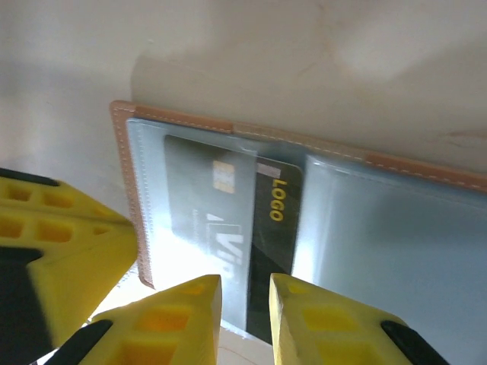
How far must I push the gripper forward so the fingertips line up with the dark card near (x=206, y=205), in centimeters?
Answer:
approximately 3.2cm
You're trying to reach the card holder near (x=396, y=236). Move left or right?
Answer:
right
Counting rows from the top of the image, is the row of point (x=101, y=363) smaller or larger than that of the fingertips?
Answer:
larger
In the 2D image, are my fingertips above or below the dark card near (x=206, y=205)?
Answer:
below
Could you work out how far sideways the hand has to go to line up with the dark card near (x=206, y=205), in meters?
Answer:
0.016m to the left
